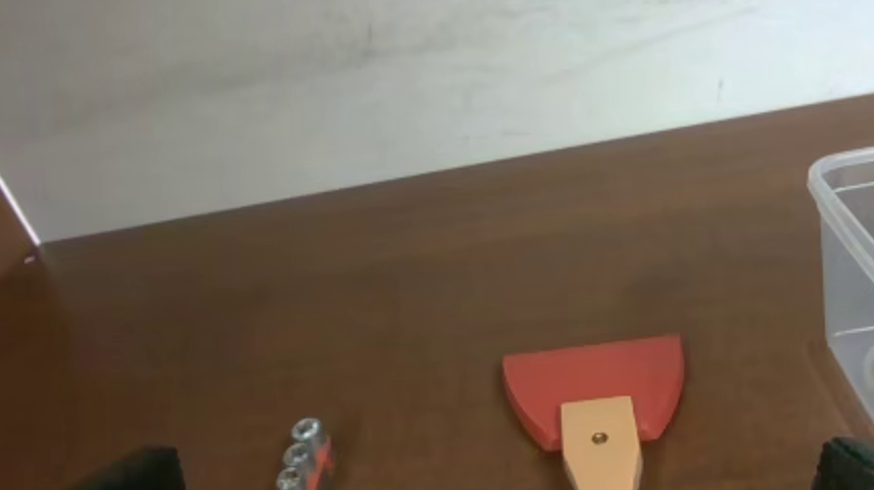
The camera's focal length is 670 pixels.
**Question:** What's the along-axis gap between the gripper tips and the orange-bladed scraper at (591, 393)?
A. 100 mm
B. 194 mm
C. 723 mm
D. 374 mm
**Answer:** B

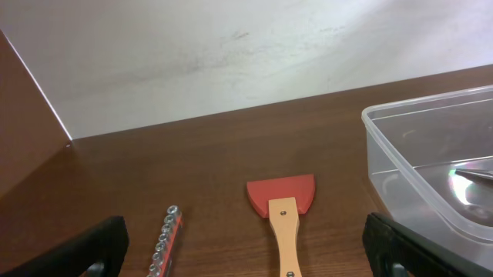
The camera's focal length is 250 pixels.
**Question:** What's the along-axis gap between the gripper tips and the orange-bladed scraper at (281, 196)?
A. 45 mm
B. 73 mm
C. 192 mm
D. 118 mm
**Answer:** C

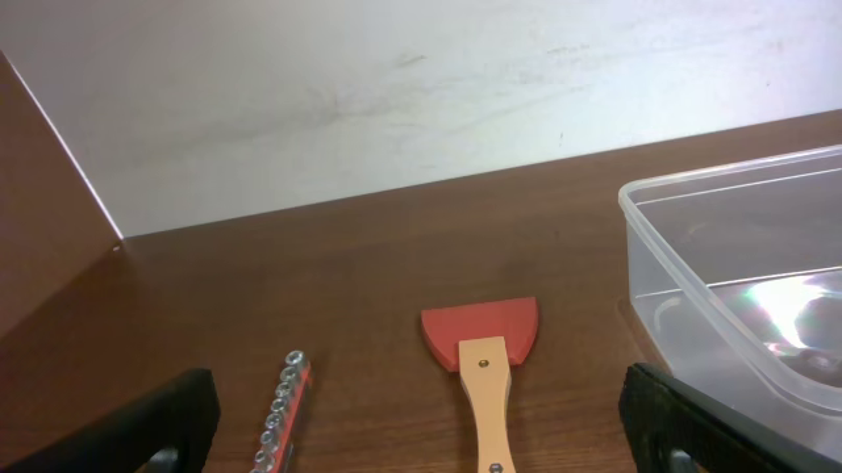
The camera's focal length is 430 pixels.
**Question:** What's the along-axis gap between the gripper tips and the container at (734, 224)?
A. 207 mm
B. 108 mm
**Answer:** A

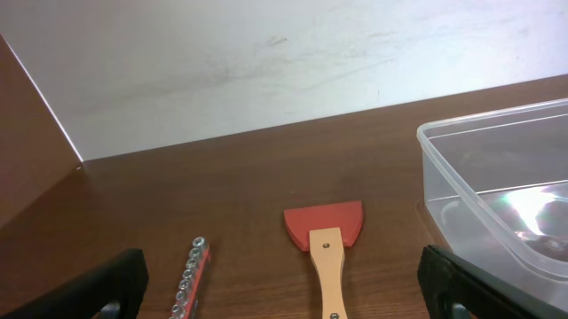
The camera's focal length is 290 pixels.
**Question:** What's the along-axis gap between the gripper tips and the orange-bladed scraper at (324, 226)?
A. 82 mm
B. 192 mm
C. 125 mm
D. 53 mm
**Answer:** B

